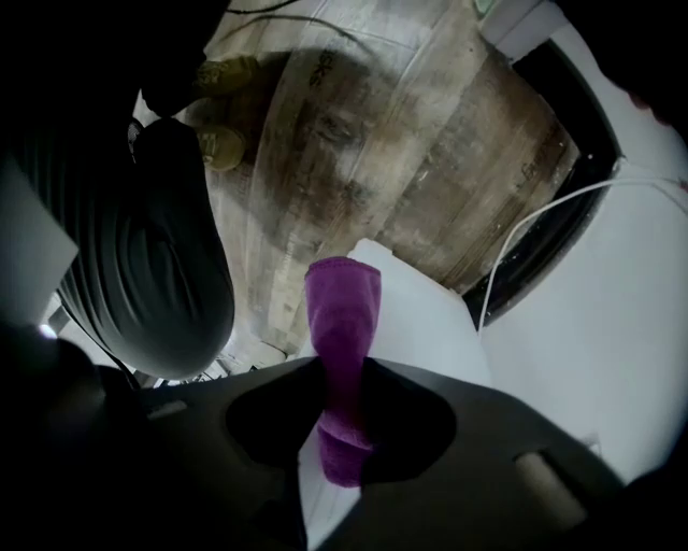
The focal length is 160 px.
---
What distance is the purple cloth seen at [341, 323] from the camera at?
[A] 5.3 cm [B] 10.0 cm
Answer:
[B] 10.0 cm
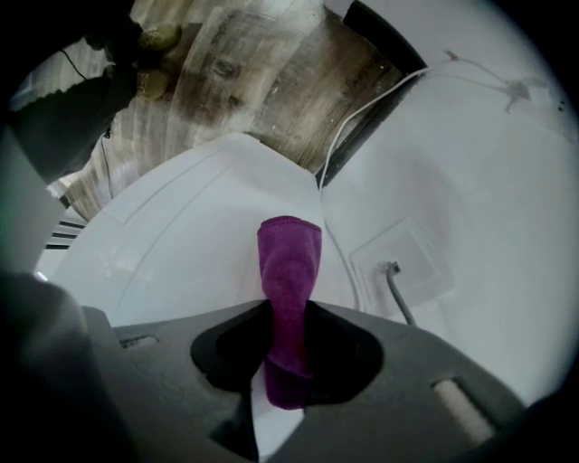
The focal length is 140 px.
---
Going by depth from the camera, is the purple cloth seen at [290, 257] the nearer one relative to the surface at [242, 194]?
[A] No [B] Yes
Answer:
[B] Yes
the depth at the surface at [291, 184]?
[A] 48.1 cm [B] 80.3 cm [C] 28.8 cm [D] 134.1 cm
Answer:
[C] 28.8 cm
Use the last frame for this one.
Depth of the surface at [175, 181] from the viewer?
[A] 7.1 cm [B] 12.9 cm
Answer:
[B] 12.9 cm
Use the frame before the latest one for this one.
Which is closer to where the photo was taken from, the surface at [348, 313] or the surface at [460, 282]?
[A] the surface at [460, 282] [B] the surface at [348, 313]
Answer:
[B] the surface at [348, 313]
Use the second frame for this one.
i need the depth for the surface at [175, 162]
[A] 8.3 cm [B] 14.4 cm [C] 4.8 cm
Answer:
[B] 14.4 cm
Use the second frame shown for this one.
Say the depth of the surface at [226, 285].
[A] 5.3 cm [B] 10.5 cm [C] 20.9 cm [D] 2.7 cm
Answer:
[B] 10.5 cm
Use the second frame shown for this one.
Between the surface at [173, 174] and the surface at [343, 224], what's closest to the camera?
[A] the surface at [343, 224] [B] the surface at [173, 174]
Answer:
[B] the surface at [173, 174]
